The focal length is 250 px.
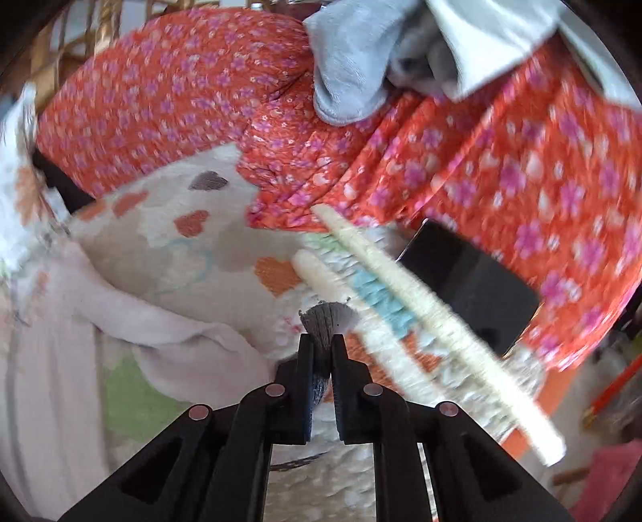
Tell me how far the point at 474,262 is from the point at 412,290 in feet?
0.262

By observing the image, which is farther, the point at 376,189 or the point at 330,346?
the point at 376,189

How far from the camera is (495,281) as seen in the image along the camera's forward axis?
0.659 feet

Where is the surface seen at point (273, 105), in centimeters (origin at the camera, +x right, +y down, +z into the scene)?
(-9.2, -36.6, 43.3)

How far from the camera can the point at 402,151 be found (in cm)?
27.5

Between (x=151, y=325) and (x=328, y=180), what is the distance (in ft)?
0.960

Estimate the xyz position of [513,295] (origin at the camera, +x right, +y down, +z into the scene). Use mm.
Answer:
(195, 19, 187)

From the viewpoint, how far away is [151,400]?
0.166 m

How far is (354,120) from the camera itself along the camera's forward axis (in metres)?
0.287

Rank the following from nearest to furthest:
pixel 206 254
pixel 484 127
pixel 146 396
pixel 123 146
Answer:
1. pixel 146 396
2. pixel 484 127
3. pixel 206 254
4. pixel 123 146

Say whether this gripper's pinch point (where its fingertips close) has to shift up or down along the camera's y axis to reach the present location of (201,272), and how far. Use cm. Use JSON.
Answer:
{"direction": "up", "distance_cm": 4.1}

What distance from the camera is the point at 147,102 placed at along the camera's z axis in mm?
336

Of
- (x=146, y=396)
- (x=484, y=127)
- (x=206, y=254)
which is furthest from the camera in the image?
(x=206, y=254)

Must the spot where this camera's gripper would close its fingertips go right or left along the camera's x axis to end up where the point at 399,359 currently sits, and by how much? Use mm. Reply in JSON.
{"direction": "right", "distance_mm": 63}

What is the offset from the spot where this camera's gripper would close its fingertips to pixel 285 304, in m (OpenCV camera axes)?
(-0.033, -0.009, 0.116)

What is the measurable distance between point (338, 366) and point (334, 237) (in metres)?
0.233

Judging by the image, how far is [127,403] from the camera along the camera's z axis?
0.156 meters

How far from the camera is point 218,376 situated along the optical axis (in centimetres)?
19.2

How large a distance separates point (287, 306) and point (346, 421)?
18.4 centimetres

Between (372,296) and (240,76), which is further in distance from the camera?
(240,76)

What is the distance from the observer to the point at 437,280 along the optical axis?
23.2 centimetres

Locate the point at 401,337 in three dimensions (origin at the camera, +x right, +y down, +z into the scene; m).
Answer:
(0.078, 0.056, 0.213)

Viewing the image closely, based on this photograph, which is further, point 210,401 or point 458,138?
point 458,138

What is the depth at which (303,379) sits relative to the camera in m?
0.082

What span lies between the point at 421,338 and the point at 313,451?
13.7 cm

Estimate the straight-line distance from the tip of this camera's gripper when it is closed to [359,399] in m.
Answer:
0.060

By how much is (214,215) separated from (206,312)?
0.558ft
